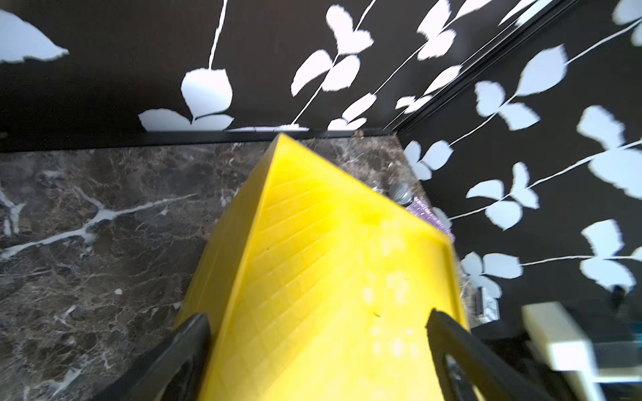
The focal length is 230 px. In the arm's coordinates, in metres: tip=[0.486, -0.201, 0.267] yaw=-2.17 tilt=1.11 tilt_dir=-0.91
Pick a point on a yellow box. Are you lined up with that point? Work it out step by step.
Yellow box: at (324, 274)
Going straight down, the gripper lands at: (273, 327)
Error right in the picture ≈ 0.036 m
Error up in the picture ≈ 0.032 m
Picture right, in the arm's axes = (cos(yaw), sin(yaw)) = (cos(-2.17), sin(-2.17)) = (-0.564, -0.826)
Picture up, in the arm's axes = (-sin(yaw), cos(yaw)) = (0.826, -0.564)
Move = error right × picture right + error up × picture up = 0.036 × (-0.564, -0.826) + 0.032 × (0.826, -0.564) = (0.006, -0.048) m
Target = tip + move = (0.486, -0.201) + (0.006, -0.048) = (0.492, -0.249) m
Distance to move = √(0.006² + (-0.048)²) = 0.048 m
Lined up (within 0.02 m)? 0.048 ≥ 0.02, so no
